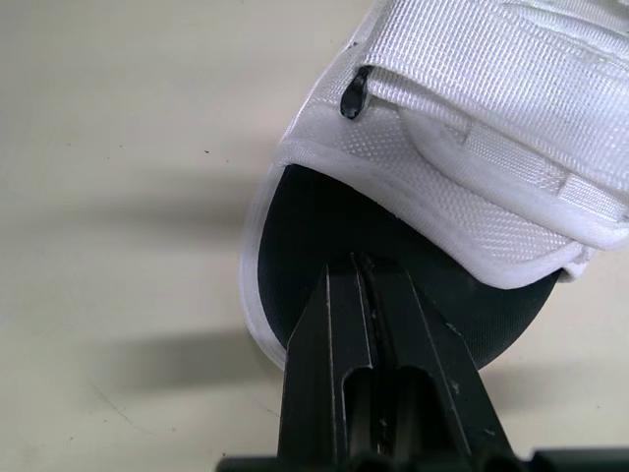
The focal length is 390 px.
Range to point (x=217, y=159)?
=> 0.121m, roughly.
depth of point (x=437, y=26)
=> Maybe 0.084m.
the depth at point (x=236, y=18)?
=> I'd say 0.135m.
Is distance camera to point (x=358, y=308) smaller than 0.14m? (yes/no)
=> yes
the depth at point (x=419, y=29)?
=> 0.083m.
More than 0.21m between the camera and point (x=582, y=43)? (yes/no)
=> no
